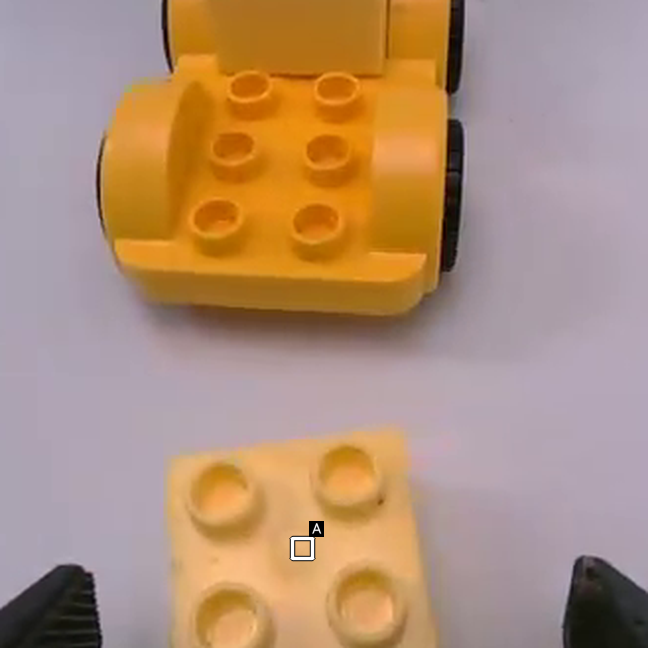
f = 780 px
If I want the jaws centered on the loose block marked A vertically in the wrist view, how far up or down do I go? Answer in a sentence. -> In the tool frame, the up-or-down offset from the tool line to the loose block marked A is 0.5 cm up.
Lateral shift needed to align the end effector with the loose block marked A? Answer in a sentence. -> Compared with the fingertips, the loose block marked A sits off to the side by 0.3 cm left.
